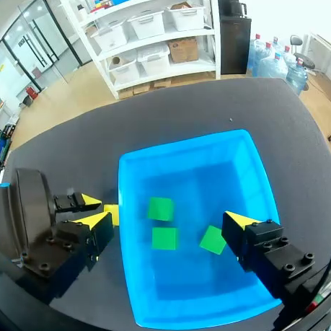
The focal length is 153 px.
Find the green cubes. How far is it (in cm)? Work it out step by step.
Position in the image: (162, 208)
Endpoints: (148, 208), (173, 210)
Size in the image = √((173 − 148)² + (210 − 208)²) = 25 px
Real size ≈ 3.2 cm
Distance from the camera = focal length × real size / size in the image = 153 × 3.2 / 25 = 19.6 cm
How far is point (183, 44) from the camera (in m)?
1.140
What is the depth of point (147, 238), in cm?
19.6
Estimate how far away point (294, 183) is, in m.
0.193
